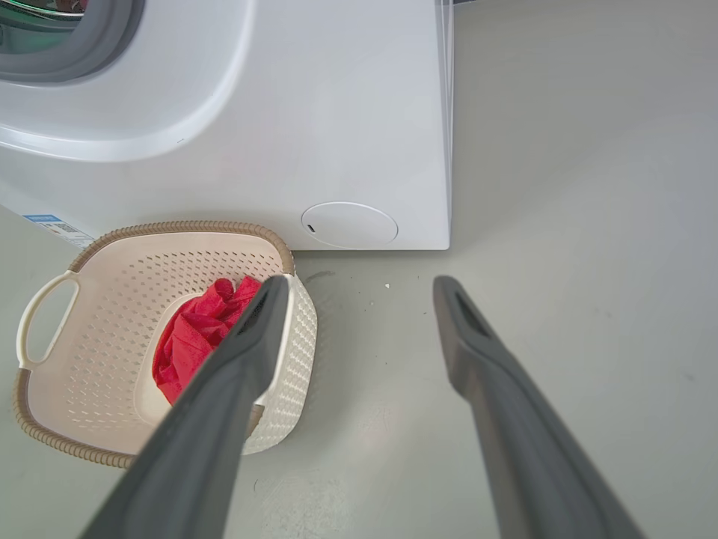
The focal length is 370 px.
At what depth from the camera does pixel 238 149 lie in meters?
0.325

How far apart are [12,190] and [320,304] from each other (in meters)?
0.425

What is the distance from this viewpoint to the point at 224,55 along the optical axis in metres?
0.259

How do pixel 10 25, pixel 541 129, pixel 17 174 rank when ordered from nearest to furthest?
1. pixel 10 25
2. pixel 17 174
3. pixel 541 129

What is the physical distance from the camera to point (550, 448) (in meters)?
0.062

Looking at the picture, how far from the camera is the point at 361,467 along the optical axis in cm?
40.1

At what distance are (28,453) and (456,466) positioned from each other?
60.5cm

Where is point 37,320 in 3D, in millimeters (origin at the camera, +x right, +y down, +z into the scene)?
(-563, 90, 613)

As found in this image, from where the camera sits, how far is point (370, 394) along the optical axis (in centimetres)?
43.2

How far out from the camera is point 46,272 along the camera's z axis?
65.9 centimetres

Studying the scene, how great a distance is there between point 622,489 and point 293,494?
1.096ft

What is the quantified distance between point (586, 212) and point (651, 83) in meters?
0.252

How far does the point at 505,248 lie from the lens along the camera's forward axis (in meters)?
0.468

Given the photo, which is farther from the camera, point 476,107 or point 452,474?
point 476,107

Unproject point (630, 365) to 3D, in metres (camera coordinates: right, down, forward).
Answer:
(0.287, 0.102, 0.380)

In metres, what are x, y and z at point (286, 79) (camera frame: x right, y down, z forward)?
(-0.051, -0.134, 0.253)

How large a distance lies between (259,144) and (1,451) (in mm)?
630

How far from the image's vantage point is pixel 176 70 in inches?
11.03

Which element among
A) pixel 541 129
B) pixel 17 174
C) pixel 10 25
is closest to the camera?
pixel 10 25

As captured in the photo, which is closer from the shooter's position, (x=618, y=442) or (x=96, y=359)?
(x=618, y=442)

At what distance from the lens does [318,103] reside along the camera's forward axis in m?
0.270

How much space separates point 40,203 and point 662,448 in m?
0.777
